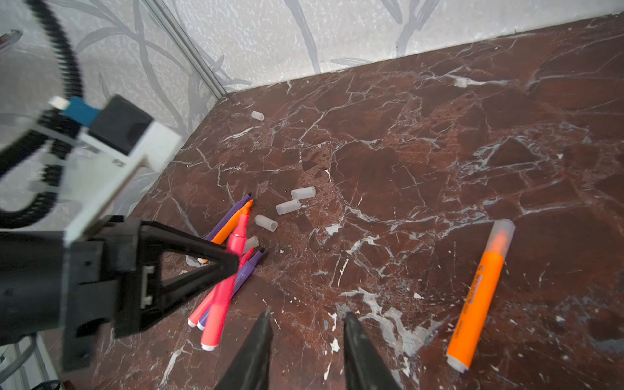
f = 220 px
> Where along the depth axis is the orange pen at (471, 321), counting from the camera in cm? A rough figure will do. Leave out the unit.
18
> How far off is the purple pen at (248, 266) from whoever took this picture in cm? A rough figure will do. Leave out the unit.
31
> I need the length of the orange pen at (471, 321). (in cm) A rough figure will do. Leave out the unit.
14
